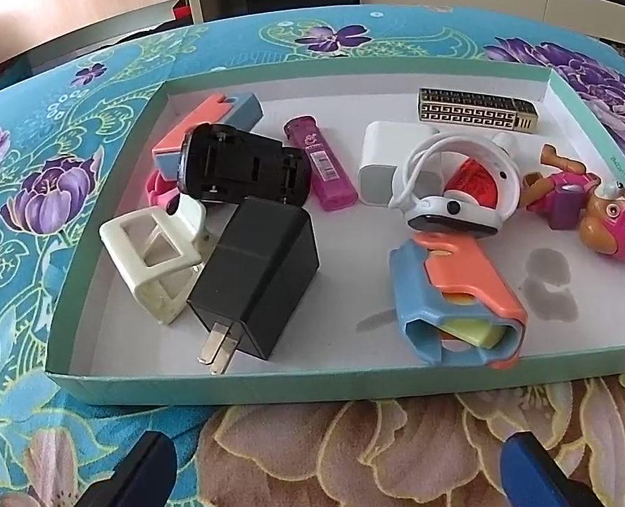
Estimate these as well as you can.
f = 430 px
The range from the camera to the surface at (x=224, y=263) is 0.16 metres.
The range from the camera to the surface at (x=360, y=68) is 0.29 metres.
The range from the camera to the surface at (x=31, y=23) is 1.17 metres.
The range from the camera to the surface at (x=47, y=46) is 1.42 metres.
